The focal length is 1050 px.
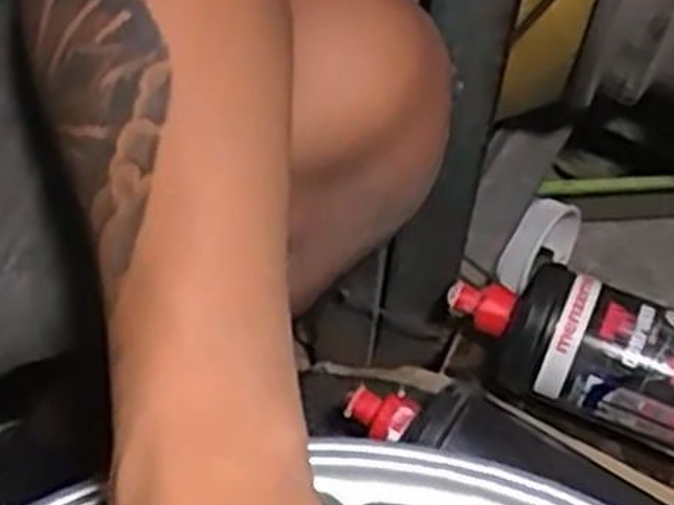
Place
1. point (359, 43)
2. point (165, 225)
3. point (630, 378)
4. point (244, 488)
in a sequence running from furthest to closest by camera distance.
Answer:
point (630, 378)
point (359, 43)
point (165, 225)
point (244, 488)

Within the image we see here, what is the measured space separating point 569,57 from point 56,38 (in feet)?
1.41

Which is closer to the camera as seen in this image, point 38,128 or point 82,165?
point 82,165

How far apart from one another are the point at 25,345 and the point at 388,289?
298 mm

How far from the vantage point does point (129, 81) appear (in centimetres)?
32.9

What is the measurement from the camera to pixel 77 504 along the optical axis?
0.39m

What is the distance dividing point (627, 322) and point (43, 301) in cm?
33.0

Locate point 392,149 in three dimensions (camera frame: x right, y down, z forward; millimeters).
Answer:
(21, -40, 400)

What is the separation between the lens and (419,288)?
0.69 meters

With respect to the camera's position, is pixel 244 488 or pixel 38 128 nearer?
pixel 244 488

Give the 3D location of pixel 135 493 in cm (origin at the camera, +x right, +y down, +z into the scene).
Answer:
(-5.6, 6.7, 29.3)

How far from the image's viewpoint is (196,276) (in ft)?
1.02

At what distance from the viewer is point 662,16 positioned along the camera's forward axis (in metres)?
0.65

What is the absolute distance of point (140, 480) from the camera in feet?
0.96

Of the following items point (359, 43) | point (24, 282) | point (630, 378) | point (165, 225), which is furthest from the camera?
point (630, 378)

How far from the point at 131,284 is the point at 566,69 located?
1.511ft

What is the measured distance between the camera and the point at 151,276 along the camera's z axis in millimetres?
311

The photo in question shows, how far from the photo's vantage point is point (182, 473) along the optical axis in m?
0.29

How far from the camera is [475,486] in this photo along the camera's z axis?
1.307 ft

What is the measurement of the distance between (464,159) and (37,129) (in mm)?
242

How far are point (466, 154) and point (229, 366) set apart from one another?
0.953 feet

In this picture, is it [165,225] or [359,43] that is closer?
[165,225]

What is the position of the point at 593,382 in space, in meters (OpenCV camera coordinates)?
(0.146, 0.074, 0.594)
